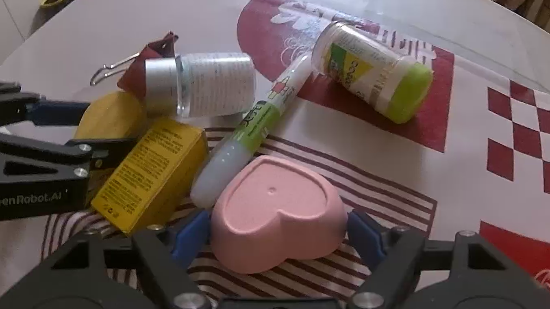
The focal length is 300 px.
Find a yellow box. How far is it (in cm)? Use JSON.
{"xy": [144, 189], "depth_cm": 14.2}
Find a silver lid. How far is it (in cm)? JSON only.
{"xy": [163, 85], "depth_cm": 16.0}
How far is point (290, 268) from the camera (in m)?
0.150
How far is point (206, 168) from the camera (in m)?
0.164
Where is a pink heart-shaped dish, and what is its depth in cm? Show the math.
Location: (278, 211)
Edge pixels: (211, 226), (338, 194)
Size in the image = √((338 − 211)² + (226 − 194)²) = 131 px
Real size ≈ 5.8 cm
Distance = focal length × real size ÷ size in the image = 300 × 5.8 ÷ 131 = 13.3 cm
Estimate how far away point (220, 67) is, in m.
0.172
